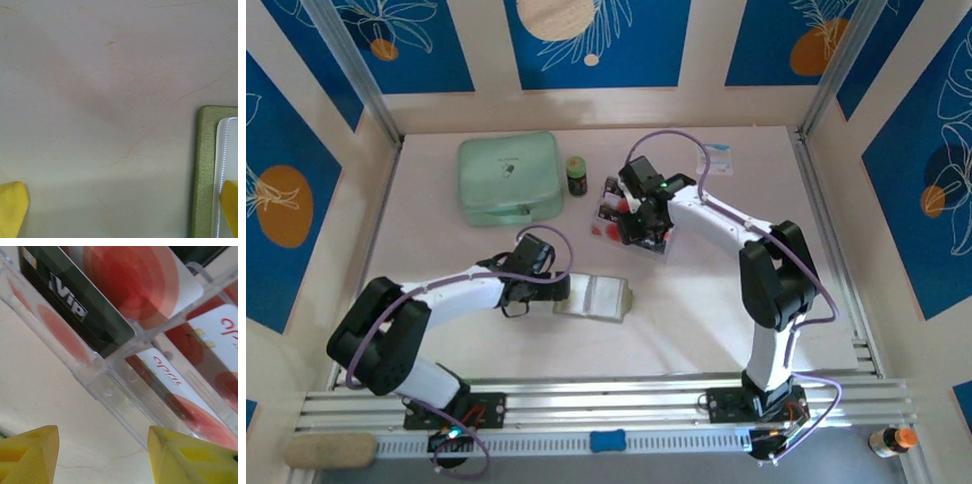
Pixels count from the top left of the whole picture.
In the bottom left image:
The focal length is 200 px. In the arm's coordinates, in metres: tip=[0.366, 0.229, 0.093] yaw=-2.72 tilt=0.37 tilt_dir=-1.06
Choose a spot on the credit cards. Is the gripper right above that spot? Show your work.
Credit cards: pixel (141, 280)
Where the gripper would land: (106, 395)
Gap right in the picture ≈ 0.016 m
Gap up in the picture ≈ 0.071 m
Picture right, in the arm's axes = (cos(yaw), sin(yaw)) = (cos(-2.72), sin(-2.72)) = (-0.912, -0.409)
Picture up, in the arm's axes = (-sin(yaw), cos(yaw)) = (0.409, -0.912)
Move = gap right · picture right + gap up · picture up = 0.016 · (-0.912, -0.409) + 0.071 · (0.409, -0.912) = (0.014, -0.071) m
New position = tip + move = (0.366, 0.229) + (0.014, -0.071) = (0.380, 0.158) m
Distance to move = √(0.014² + (-0.071)²) = 0.072 m
Lined up (within 0.02 m)? 0.072 ≥ 0.02, so no
